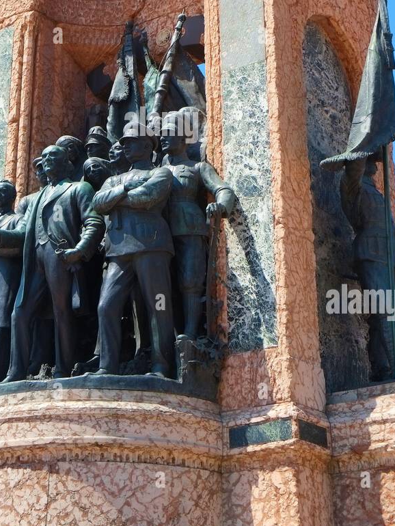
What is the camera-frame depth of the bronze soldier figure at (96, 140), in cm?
952.3
